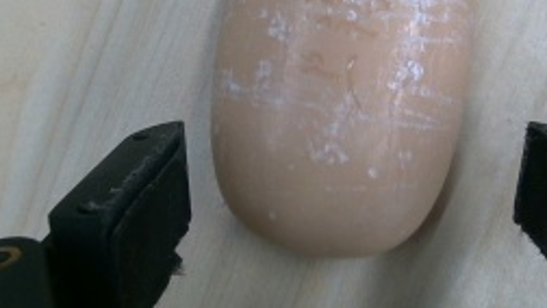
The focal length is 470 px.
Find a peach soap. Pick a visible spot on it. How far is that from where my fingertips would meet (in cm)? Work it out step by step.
Where the fingertips would meet: pixel (355, 148), depth ≈ 11.2 cm
Peach soap: pixel (341, 57), depth ≈ 9.8 cm
Forward = object depth - fingertip depth = 9.8 - 11.2 = -1.4 cm
Right of the fingertips ≈ -0.4 cm
Down from the fingertips ≈ -2.0 cm
Straight-line distance = sqrt(forward^2 + right^2 + down^2) = sqrt((-1.4)^2 + (-0.4)^2 + (-2.0)^2) = 2.5 cm
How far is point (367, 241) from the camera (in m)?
0.103
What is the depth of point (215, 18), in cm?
12.9
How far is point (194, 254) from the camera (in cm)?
12.6
